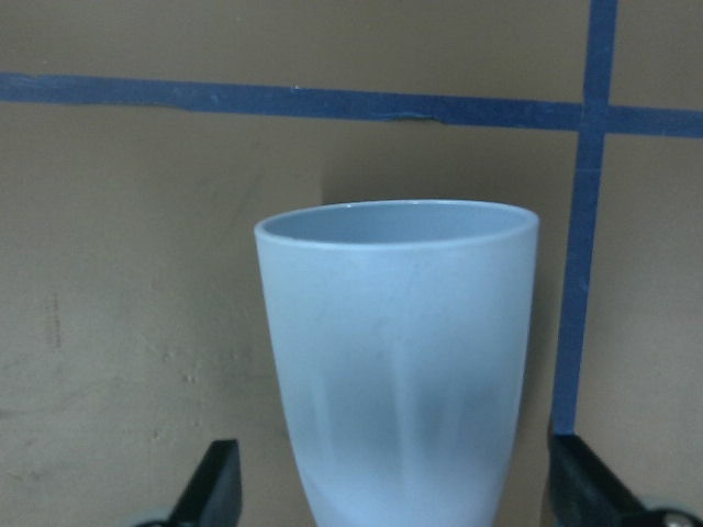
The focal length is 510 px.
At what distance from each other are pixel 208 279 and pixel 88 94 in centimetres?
7.5

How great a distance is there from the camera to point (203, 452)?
19.5 cm

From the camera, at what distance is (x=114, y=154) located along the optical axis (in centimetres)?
17.8

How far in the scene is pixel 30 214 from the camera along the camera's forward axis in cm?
18.0

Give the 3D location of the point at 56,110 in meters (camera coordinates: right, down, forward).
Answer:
(-0.102, -0.054, 0.175)

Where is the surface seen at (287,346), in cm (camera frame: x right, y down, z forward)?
(-1.7, 2.1, 13.5)

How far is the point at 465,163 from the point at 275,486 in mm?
143

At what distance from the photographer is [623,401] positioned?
0.200 meters

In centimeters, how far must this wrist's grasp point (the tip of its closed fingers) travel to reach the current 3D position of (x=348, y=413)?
4.3

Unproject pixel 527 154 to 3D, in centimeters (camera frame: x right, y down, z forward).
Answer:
(6.3, -4.0, 18.4)

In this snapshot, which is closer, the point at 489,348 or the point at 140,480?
the point at 489,348

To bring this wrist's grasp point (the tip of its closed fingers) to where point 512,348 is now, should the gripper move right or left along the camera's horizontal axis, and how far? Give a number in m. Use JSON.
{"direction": "right", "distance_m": 0.029}

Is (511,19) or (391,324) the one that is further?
(511,19)

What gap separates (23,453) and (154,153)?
0.125 m

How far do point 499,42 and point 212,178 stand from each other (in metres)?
0.111

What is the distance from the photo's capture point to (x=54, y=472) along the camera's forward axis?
0.637ft

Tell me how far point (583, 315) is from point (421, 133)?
93 millimetres

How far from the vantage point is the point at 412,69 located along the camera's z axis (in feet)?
0.584

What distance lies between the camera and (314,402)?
13.1 cm

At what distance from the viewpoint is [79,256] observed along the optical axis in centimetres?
18.3

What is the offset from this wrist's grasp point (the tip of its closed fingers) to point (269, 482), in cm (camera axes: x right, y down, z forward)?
(-4.5, 2.7, 3.8)

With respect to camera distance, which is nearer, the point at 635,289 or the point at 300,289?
the point at 300,289

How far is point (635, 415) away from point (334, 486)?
133 millimetres

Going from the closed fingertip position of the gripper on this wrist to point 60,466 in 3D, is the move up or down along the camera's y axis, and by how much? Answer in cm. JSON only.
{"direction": "down", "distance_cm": 1.9}

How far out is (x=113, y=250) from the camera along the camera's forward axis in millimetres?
183
